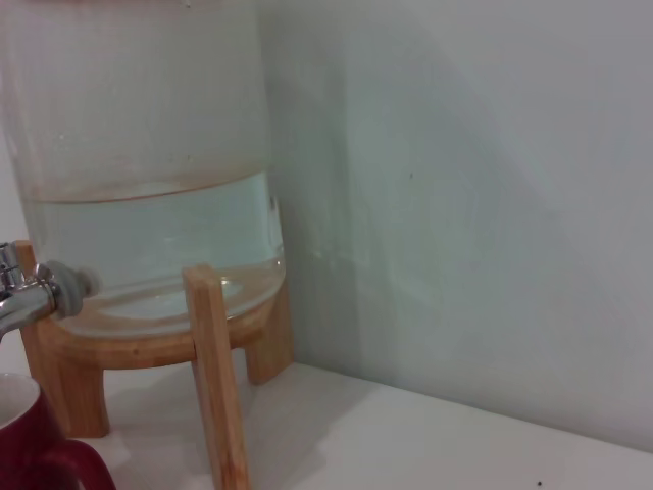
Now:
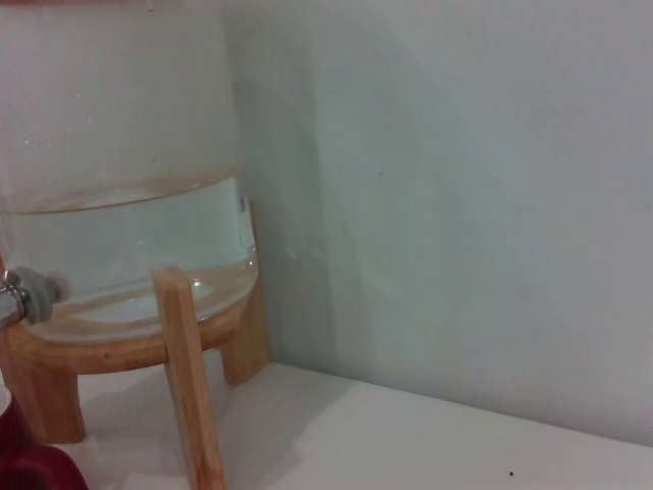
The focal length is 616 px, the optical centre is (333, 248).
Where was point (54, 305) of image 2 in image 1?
[84, 300]
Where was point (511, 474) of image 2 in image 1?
[539, 484]
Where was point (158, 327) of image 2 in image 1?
[187, 324]
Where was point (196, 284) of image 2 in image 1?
[223, 282]
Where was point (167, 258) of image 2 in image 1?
[196, 255]
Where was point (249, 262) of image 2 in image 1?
[277, 262]
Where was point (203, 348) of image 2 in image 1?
[231, 347]
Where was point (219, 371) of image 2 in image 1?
[243, 369]
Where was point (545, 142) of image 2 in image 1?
[582, 145]
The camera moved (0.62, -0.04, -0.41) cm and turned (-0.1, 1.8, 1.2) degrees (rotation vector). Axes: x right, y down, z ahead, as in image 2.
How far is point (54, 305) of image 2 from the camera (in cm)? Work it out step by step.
Match in image 1: (84, 300)
Lens distortion: small
With the camera's turn undone = (84, 300) rotated by (0.1, -1.8, -1.2) degrees = (62, 305)
Disparity in x = 62 − 54 = 8 px, too small to triangulate
Depth by eye ≈ 34.9 cm
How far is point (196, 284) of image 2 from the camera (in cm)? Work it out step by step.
Match in image 1: (223, 282)
Lens distortion: small
With the camera's turn undone = (223, 282) rotated by (0.1, -1.8, -1.2) degrees = (204, 284)
Disparity in x = 204 − 196 = 8 px, too small to triangulate
Depth by eye ≈ 36.7 cm
